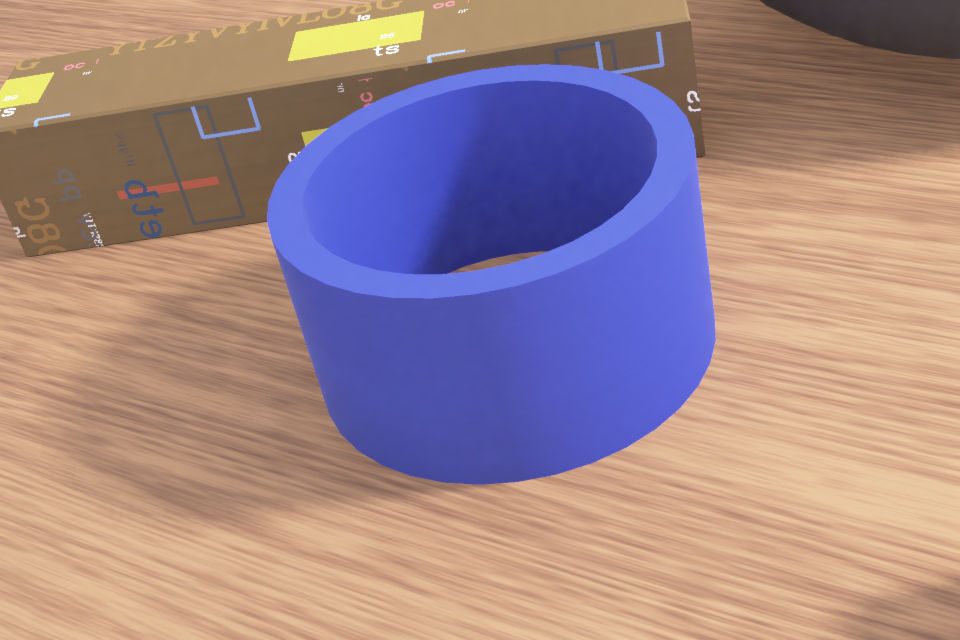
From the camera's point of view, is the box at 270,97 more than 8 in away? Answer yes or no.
yes

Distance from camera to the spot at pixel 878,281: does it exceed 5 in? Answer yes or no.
yes

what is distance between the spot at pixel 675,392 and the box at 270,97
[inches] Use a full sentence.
Between the spot at pixel 675,392 and the box at 270,97, the distance is 5.5 in.

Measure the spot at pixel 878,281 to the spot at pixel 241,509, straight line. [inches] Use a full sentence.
The straight-line distance between the spot at pixel 878,281 and the spot at pixel 241,509 is 5.9 in.

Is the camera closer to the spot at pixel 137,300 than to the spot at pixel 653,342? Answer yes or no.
no

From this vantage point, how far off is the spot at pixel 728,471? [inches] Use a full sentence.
Along the camera's viewing axis, the spot at pixel 728,471 is 11.3 in out.

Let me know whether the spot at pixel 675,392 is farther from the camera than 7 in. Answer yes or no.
yes

